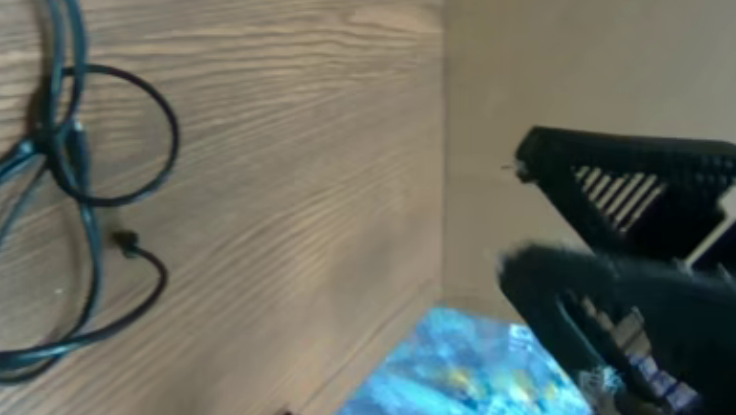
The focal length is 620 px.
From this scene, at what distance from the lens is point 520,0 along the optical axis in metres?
0.780

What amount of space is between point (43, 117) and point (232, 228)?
0.633 feet

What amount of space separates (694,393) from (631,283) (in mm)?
35

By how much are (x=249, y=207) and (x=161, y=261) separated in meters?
0.101

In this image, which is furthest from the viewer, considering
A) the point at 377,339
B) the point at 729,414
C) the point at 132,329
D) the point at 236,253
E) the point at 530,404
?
the point at 530,404

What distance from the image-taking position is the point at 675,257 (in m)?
0.256

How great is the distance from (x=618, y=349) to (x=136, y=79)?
1.081 feet

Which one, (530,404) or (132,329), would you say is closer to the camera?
(132,329)

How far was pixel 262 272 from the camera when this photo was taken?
0.539 m

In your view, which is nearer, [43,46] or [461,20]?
[43,46]

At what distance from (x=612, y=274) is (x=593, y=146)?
0.329 feet

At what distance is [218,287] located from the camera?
0.490 m

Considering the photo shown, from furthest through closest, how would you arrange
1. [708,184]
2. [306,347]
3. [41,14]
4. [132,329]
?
1. [306,347]
2. [132,329]
3. [41,14]
4. [708,184]

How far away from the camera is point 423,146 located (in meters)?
0.823

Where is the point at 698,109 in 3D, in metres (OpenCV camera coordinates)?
(0.362, -0.108, 0.727)

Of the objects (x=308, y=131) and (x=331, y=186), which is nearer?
(x=308, y=131)

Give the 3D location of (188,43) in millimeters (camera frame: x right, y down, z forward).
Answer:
(-127, -116, 424)

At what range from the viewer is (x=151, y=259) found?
0.421m

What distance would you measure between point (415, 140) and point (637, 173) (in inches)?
21.85

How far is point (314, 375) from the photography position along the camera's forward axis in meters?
0.647

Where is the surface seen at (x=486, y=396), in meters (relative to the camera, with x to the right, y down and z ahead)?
(0.179, 0.292, 0.993)

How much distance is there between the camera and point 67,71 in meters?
0.339

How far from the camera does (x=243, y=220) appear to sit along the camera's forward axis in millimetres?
507
